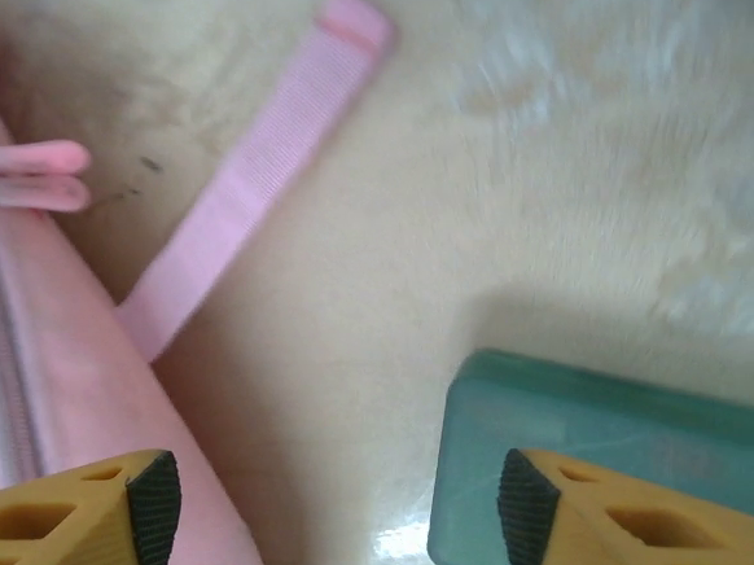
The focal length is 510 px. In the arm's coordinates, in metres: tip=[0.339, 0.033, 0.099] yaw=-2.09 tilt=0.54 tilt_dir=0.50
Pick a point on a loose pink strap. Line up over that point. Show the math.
Loose pink strap: at (255, 162)
Spot straight below the gripper: (455, 363)
Gap right in the image: about -0.078 m
Gap up in the image: about 0.065 m
Image right, in the arm's axes = (cos(yaw), sin(yaw)) = (cos(-2.09), sin(-2.09)) = (-0.496, -0.868)
Image up, in the arm's axes = (-sin(yaw), cos(yaw)) = (0.868, -0.496)
Move = gap right * image right + gap up * image up = -0.078 * (-0.496, -0.868) + 0.065 * (0.868, -0.496) = (0.095, 0.035) m
Target = tip + move = (0.339, 0.033) + (0.095, 0.035) = (0.434, 0.068) m
Distance to move = sqrt(0.095^2 + 0.035^2) = 0.101 m
Lined up already (within 0.02 m)? 0.101 >= 0.02, so no
